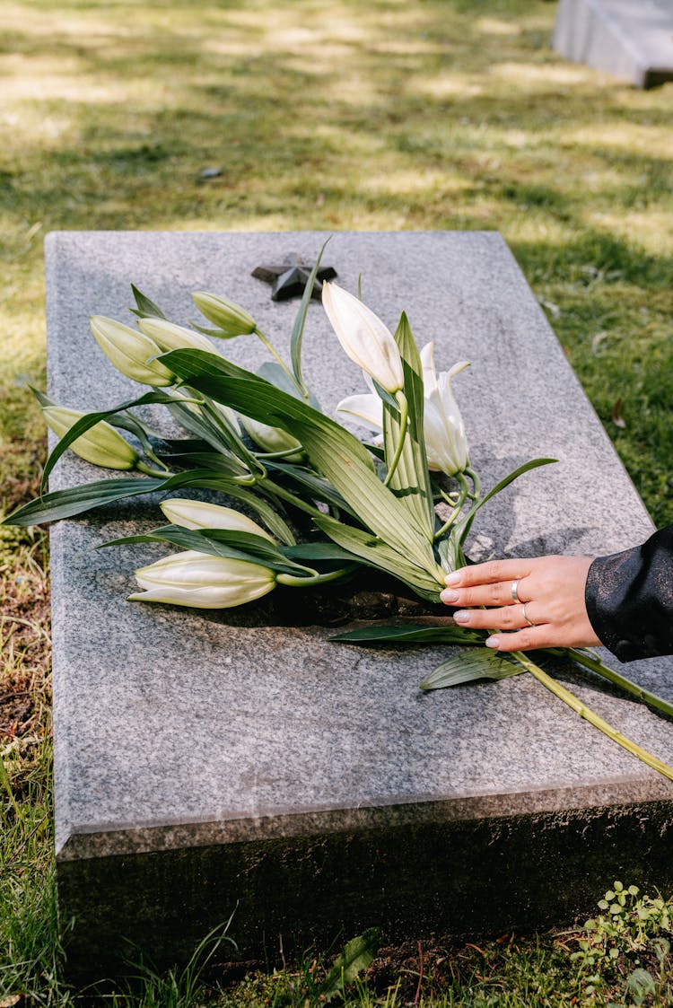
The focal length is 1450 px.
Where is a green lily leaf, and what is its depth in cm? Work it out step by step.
Location: (315, 442)
Endpoints: (177, 350), (442, 574)
Size in the image = sqrt((442 - 177)^2 + (574 - 350)^2) = 347 px
Actual size: about 27.7 cm
Distance = focal length * actual size / size in the image = 1450 * 27.7 / 347 = 115.7 cm
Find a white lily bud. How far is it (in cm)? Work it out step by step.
Location: (203, 581)
Endpoints: (137, 581), (275, 581)
Size in the image = 275 - 137 = 138 px
Actual size: about 11.0 cm
Distance = focal length * actual size / size in the image = 1450 * 11.0 / 138 = 115.6 cm
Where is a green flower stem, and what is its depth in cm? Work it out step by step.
Location: (402, 434)
Endpoints: (386, 486), (403, 392)
Size in the image = sqrt((403 - 386)^2 + (486 - 392)^2) = 96 px
Actual size: about 7.3 cm
Distance = focal length * actual size / size in the image = 1450 * 7.3 / 96 = 110.3 cm
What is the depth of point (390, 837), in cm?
108.7
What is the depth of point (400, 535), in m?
1.18
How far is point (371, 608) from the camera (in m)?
1.24
